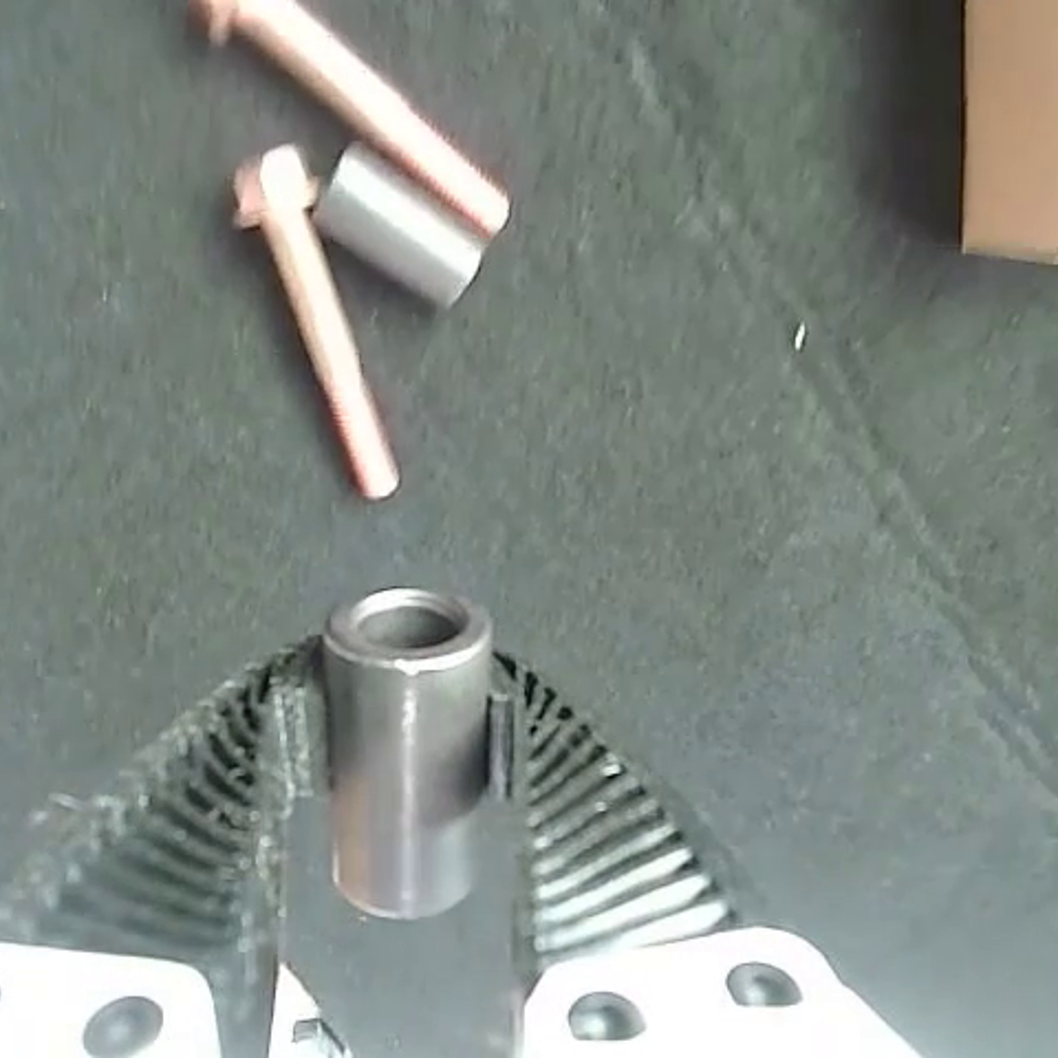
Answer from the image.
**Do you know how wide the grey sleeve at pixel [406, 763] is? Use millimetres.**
Somewhere near 20 mm.

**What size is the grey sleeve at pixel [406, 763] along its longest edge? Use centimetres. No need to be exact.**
Best guess, 4 cm.

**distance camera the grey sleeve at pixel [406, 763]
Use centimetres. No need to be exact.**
About 12 cm from the camera.

